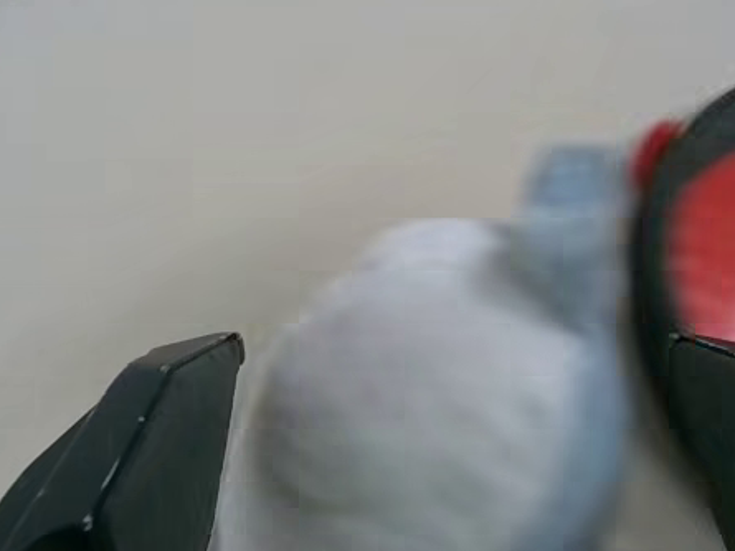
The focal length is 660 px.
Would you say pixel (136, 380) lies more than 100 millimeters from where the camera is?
No.
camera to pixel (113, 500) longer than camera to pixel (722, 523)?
No.
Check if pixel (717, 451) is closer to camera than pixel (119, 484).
No.
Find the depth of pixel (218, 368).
94 millimeters.
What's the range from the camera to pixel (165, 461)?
72 millimeters.
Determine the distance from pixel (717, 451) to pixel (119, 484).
77 millimeters.
